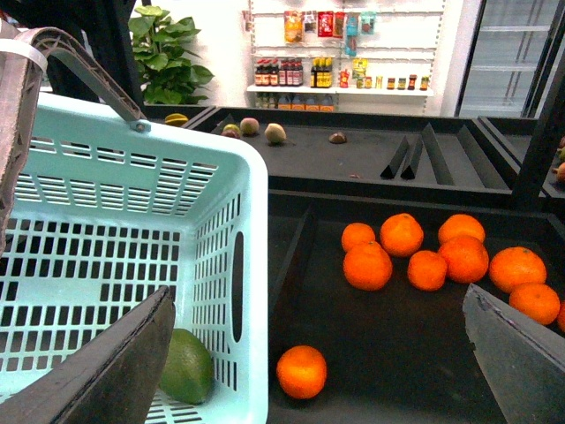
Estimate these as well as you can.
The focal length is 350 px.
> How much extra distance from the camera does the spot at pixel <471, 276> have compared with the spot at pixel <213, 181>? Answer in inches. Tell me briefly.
Around 11.9 inches deeper.
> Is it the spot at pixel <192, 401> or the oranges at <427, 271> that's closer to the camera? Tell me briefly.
The spot at pixel <192, 401> sits closer.
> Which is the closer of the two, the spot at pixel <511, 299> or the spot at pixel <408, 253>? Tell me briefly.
Looks like the spot at pixel <511, 299>.
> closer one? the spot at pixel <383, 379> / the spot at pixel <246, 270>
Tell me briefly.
Should be the spot at pixel <246, 270>.
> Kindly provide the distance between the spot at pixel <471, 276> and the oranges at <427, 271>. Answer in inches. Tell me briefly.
About 3.6 inches, straight-line.
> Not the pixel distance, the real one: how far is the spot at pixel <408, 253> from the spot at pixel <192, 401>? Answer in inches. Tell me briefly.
Close to 22.2 inches.
